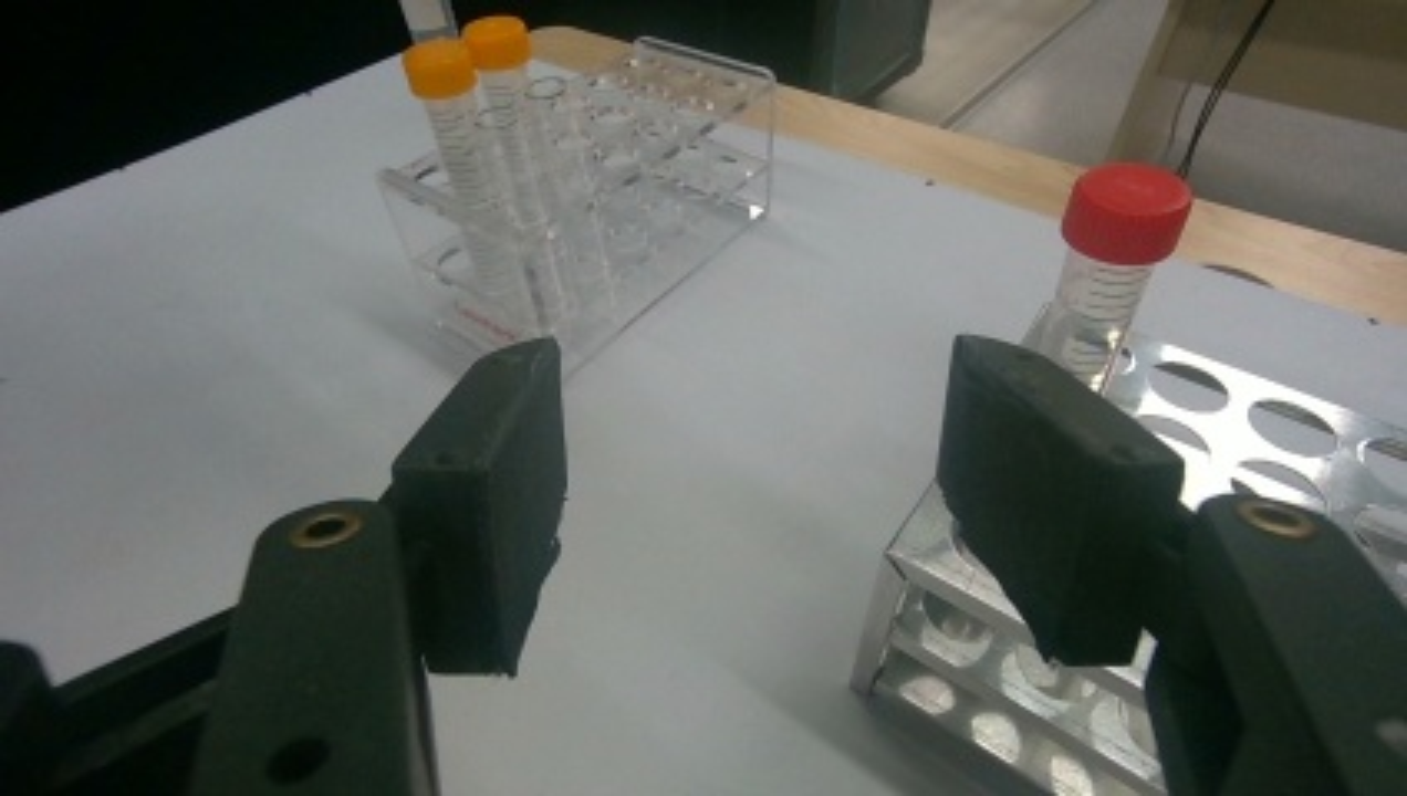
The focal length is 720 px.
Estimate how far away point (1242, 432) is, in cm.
17.0
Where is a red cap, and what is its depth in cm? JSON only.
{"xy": [1129, 200], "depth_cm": 13.5}
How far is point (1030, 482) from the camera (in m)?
0.08
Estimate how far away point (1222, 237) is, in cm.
38.2
